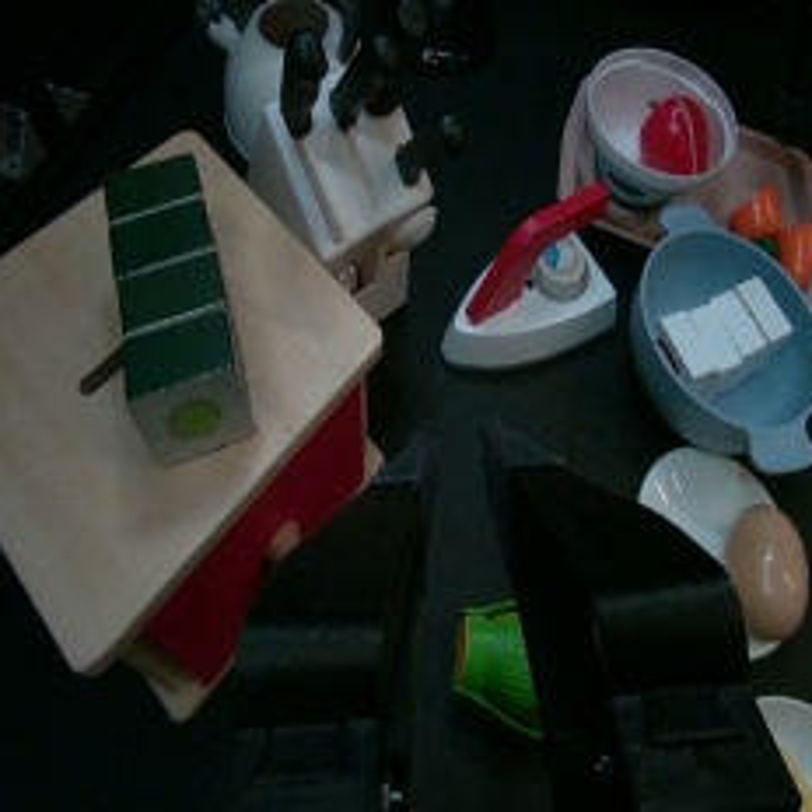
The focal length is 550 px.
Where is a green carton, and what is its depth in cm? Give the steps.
Pixel: (166, 302)
Endpoints: (119, 323), (225, 299)
Apparent size = √((225 − 119)² + (323 − 299)²) = 109 px
True size ≈ 3.7 cm
Distance = focal length × true size ÷ apparent size = 550 × 3.7 ÷ 109 = 18.7 cm
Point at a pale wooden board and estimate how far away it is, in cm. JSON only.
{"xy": [82, 505], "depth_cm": 21.0}
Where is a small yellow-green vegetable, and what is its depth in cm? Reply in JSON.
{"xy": [498, 649], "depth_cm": 26.3}
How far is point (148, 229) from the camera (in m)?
0.216
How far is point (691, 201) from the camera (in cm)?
38.3
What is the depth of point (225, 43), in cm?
45.6
